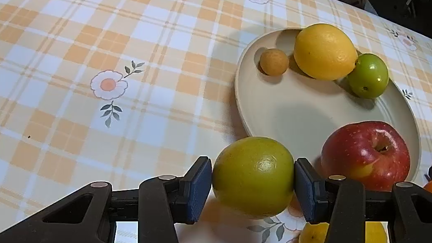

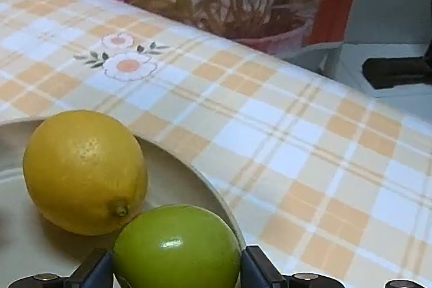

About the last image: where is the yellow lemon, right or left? left
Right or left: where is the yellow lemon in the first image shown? right
